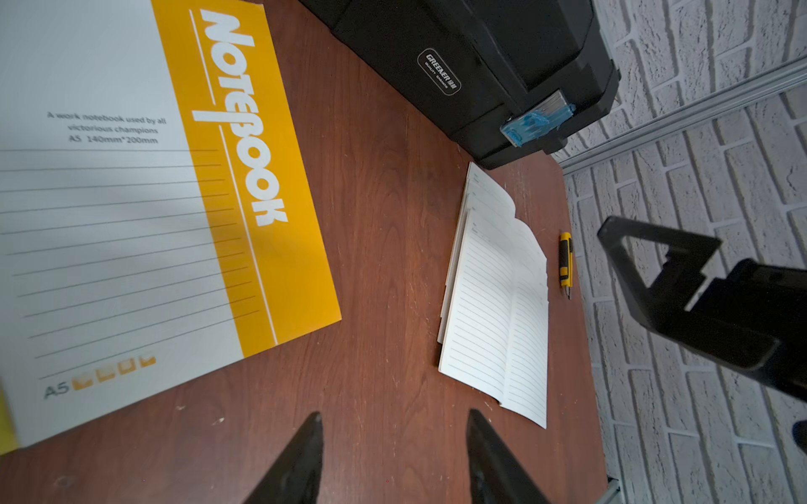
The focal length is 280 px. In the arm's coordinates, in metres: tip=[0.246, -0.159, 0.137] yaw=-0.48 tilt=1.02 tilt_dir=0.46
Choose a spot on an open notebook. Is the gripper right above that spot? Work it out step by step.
Open notebook: at (499, 297)
Going straight down, the gripper lands at: (261, 387)
Offset right in the image ≈ 0.300 m
Offset up in the image ≈ 0.086 m
Image right, in the arm's axes = (cos(yaw), sin(yaw)) = (cos(-0.48), sin(-0.48)) = (0.887, -0.462)
Image up, in the arm's axes = (-sin(yaw), cos(yaw)) = (0.462, 0.887)
Move = offset right × image right + offset up × image up = 0.300 × (0.887, -0.462) + 0.086 × (0.462, 0.887) = (0.306, -0.062) m
Target = tip + move = (0.246, -0.159) + (0.306, -0.062) = (0.552, -0.221) m
Distance to move = √(0.306² + (-0.062)²) = 0.312 m
Lined up (within 0.02 m)? 0.312 ≥ 0.02, so no
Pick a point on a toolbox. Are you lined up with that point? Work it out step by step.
Toolbox: at (479, 65)
Going straight down, the gripper lands at: (261, 387)
Offset right in the image ≈ 0.142 m
Offset up in the image ≈ 0.280 m
Image right, in the arm's axes = (cos(yaw), sin(yaw)) = (cos(-0.48), sin(-0.48)) = (0.887, -0.462)
Image up, in the arm's axes = (-sin(yaw), cos(yaw)) = (0.462, 0.887)
Move = offset right × image right + offset up × image up = 0.142 × (0.887, -0.462) + 0.280 × (0.462, 0.887) = (0.255, 0.183) m
Target = tip + move = (0.246, -0.159) + (0.255, 0.183) = (0.501, 0.024) m
Distance to move = √(0.255² + 0.183²) = 0.314 m
Lined up (within 0.02 m)? 0.314 ≥ 0.02, so no
